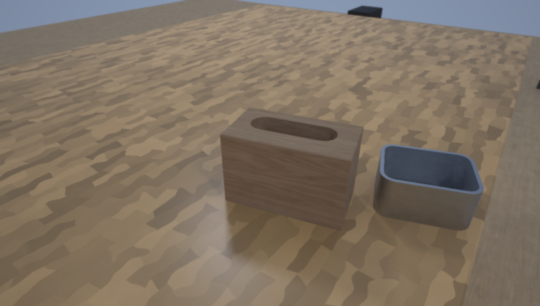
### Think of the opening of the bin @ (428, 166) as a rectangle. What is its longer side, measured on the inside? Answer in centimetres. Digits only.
7.9

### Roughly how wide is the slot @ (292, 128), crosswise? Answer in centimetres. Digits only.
2.6

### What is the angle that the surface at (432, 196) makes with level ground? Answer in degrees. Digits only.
90

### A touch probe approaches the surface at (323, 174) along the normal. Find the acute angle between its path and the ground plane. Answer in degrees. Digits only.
0

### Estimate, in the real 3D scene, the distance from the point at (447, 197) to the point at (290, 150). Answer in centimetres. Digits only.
14.1

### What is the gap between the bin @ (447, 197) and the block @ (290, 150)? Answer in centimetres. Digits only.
2.0

